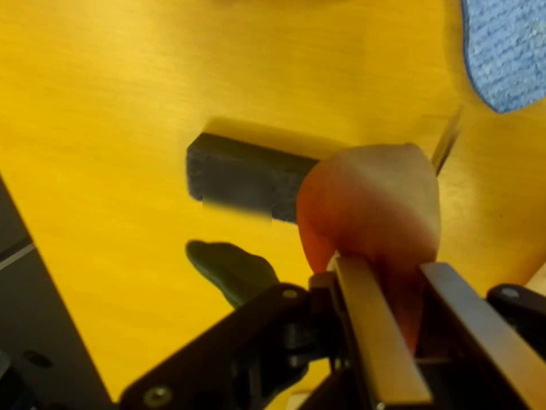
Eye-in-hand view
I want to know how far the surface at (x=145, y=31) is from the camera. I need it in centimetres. 29.4 cm
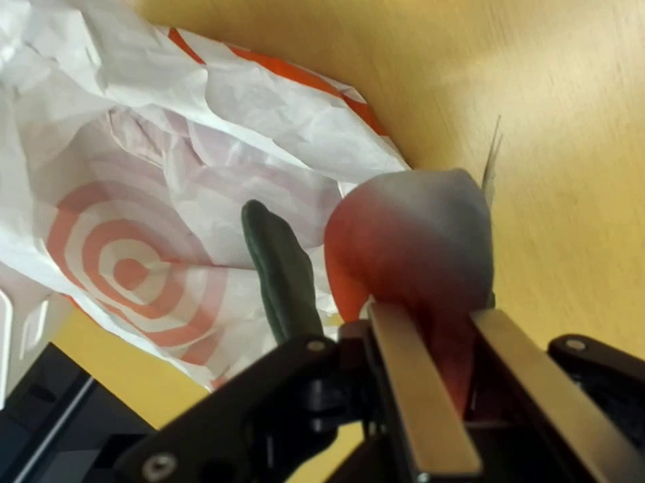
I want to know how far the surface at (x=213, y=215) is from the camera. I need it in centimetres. 45.9 cm
